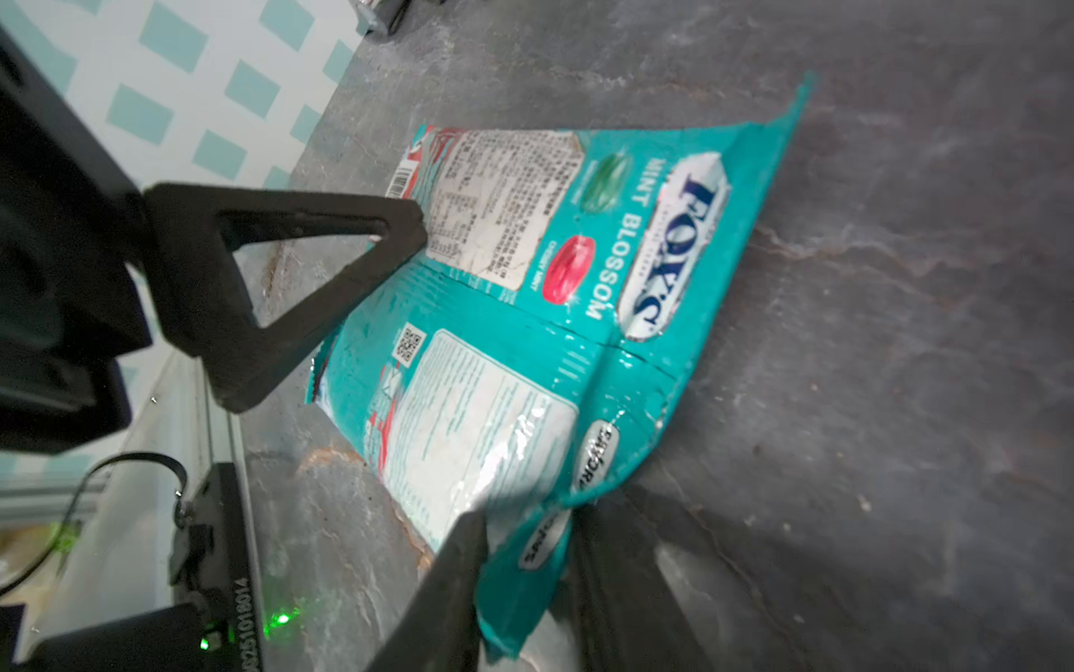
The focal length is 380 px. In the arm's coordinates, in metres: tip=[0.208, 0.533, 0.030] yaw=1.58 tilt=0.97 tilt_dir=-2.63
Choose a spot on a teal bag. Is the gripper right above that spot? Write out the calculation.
Teal bag: pixel (501, 379)
Spot straight below the gripper: (530, 540)
Error right in the picture ≈ 0.001 m
Error up in the picture ≈ 0.036 m
Picture right, in the arm's axes = (cos(yaw), sin(yaw)) = (cos(1.58), sin(1.58)) = (-0.009, 1.000)
Picture up, in the arm's axes = (-sin(yaw), cos(yaw)) = (-1.000, -0.009)
Move = error right * picture right + error up * picture up = 0.001 * (-0.009, 1.000) + 0.036 * (-1.000, -0.009) = (-0.036, 0.001) m
New position = tip + move = (0.208, 0.533) + (-0.036, 0.001) = (0.172, 0.534) m
Distance to move = sqrt((-0.036)^2 + 0.001^2) = 0.036 m
Lined up (within 0.02 m)? 0.036 >= 0.02, so no
